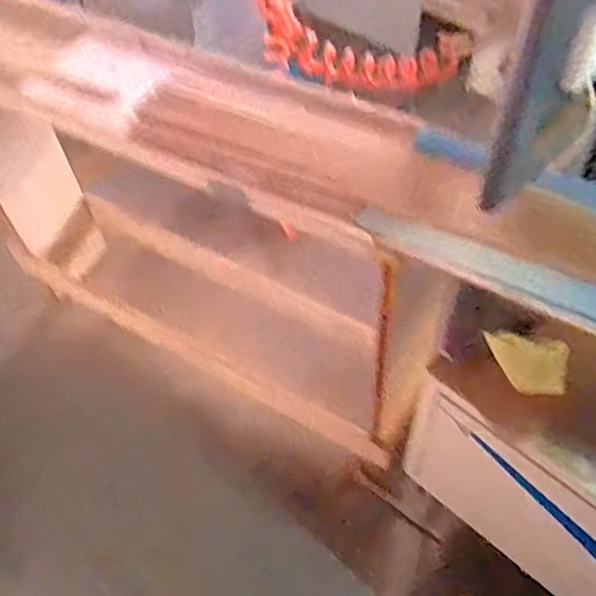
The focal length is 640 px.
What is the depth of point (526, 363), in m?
1.039
